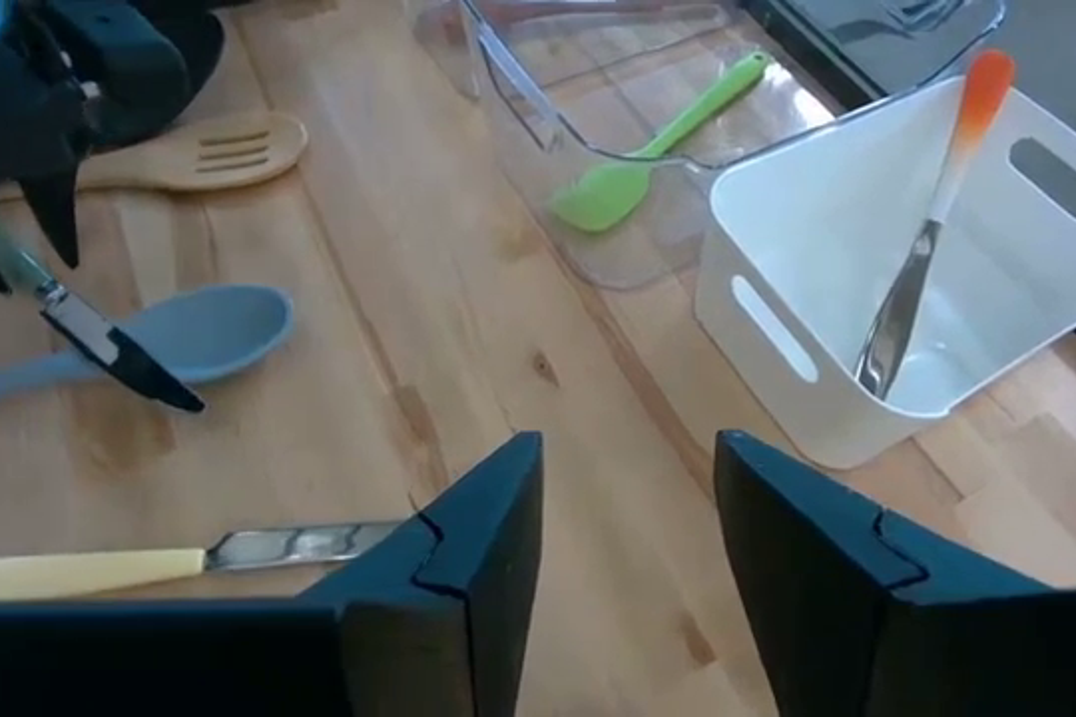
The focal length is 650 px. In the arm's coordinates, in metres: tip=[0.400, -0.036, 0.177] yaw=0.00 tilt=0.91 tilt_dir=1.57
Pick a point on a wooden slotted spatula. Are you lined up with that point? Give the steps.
Wooden slotted spatula: pixel (198, 154)
Going straight down, the gripper lands at: (607, 634)
Gap right in the picture ≈ -0.239 m
Gap up in the picture ≈ 0.261 m
Picture right, in the arm's axes = (cos(yaw), sin(yaw)) = (cos(0.00), sin(0.00)) = (1.000, 0.000)
Picture up, in the arm's axes = (-sin(yaw), cos(yaw)) = (0.000, 1.000)
Move = gap right × picture right + gap up × picture up = -0.239 × (1.000, 0.000) + 0.261 × (0.000, 1.000) = (-0.239, 0.261) m
Goal = tip + move = (0.400, -0.036) + (-0.239, 0.261) = (0.161, 0.225) m
Distance to move = √((-0.239)² + 0.261²) = 0.354 m
Lined up (within 0.02 m)? 0.354 ≥ 0.02, so no
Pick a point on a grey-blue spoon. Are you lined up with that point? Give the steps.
Grey-blue spoon: pixel (208, 333)
Going straight down, the gripper lands at: (607, 634)
Gap right in the picture ≈ -0.191 m
Gap up in the picture ≈ 0.130 m
Picture right, in the arm's axes = (cos(yaw), sin(yaw)) = (cos(0.00), sin(0.00)) = (1.000, 0.000)
Picture up, in the arm's axes = (-sin(yaw), cos(yaw)) = (0.000, 1.000)
Move = gap right × picture right + gap up × picture up = -0.191 × (1.000, 0.000) + 0.130 × (0.000, 1.000) = (-0.191, 0.130) m
Goal = tip + move = (0.400, -0.036) + (-0.191, 0.130) = (0.209, 0.094) m
Distance to move = √((-0.191)² + 0.130²) = 0.231 m
Lined up (within 0.02 m)? 0.231 ≥ 0.02, so no
